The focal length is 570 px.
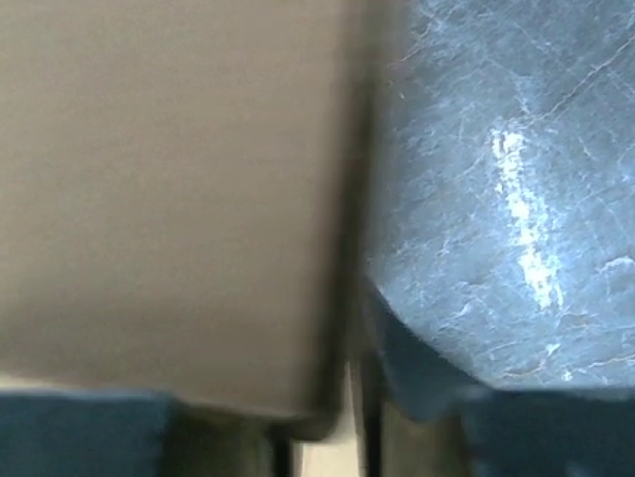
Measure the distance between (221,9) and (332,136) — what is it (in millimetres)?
64

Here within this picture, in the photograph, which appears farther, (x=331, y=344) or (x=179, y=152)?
(x=179, y=152)

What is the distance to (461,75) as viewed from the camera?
8.16 inches

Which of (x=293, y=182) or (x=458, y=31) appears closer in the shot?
(x=458, y=31)

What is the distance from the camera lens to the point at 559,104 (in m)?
0.203

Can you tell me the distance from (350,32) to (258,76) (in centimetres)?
3.9

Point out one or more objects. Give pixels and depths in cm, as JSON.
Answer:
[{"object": "panel", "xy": [104, 113], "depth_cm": 23.2}]

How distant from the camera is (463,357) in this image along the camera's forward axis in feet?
0.780

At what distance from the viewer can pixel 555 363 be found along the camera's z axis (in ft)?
0.757

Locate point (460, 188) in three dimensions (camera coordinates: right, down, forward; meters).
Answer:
(0.055, -0.020, 0.219)

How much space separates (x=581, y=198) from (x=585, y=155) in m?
0.016

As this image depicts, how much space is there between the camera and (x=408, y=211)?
225mm

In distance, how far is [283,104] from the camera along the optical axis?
0.221 m

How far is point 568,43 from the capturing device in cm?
19.7

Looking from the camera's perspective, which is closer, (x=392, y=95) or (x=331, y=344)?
(x=331, y=344)

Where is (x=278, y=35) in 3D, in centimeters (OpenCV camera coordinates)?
(-1.5, -7.7, 21.5)

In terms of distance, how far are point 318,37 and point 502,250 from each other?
10.9cm

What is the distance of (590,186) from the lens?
0.209 metres
